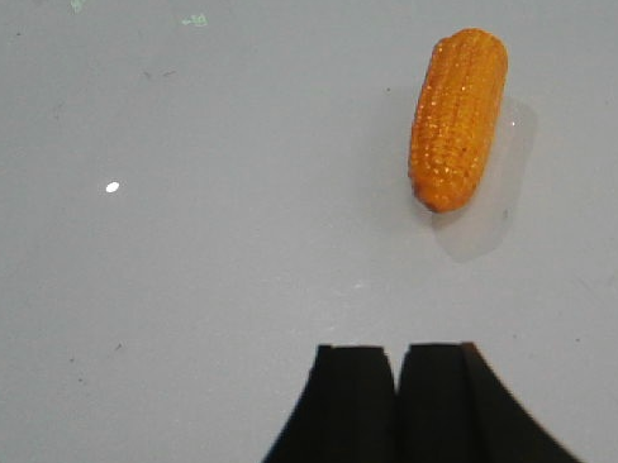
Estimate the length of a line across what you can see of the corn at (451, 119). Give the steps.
Real size ≈ 4.3 cm
Edge pixels: (415, 112), (495, 128)
Size in the image = √((495 - 415)² + (128 - 112)²) = 82 px
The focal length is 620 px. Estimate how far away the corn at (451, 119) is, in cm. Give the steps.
Depth = focal length × real size / size in the image = 620 × 4.3 / 82 = 32.5 cm
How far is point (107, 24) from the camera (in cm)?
60.8
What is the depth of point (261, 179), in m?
0.379
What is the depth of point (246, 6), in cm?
57.2
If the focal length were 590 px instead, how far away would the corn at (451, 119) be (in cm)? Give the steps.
Depth = focal length × real size / size in the image = 590 × 4.3 / 82 = 30.9 cm
